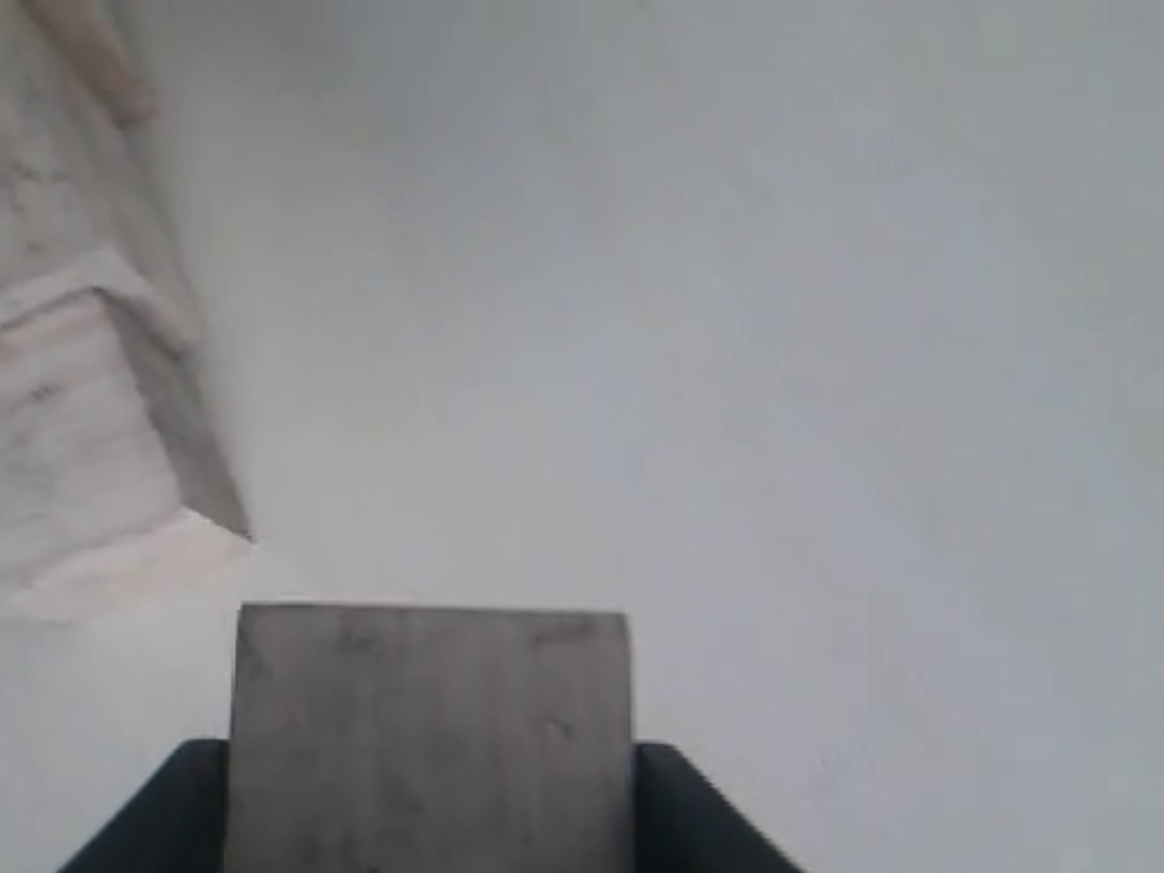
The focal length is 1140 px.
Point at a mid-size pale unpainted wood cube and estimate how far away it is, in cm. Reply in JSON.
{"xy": [68, 467], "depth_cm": 22.2}
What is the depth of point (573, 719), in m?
0.103
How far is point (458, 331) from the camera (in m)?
0.268
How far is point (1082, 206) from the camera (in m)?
0.254
